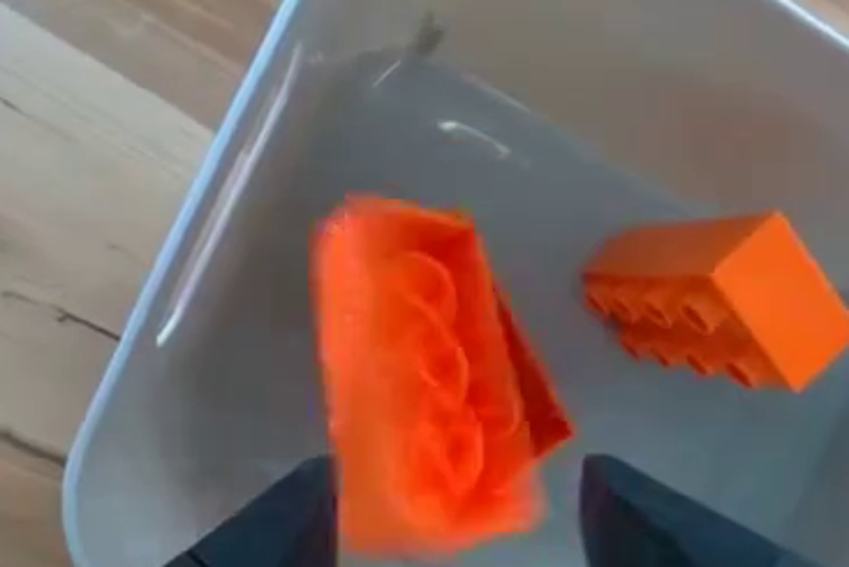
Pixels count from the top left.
30 millimetres forward along the gripper axis — would that still leave it short of the small orange block seen at (713, 295)? (yes/no) -> yes
Which direction and how far sideways to align the fingertips with the small orange block seen at (713, 295), in millimetres? Reply in plain English. -> To line the gripper up with the small orange block seen at (713, 295), it needs to move 51 millimetres right.
On the wrist camera, does the arm need to shift up or down to be pointed dead at the small orange block seen at (713, 295)? Reply in plain English. -> In the camera picture, the vertical way to aim at the small orange block seen at (713, 295) is up.
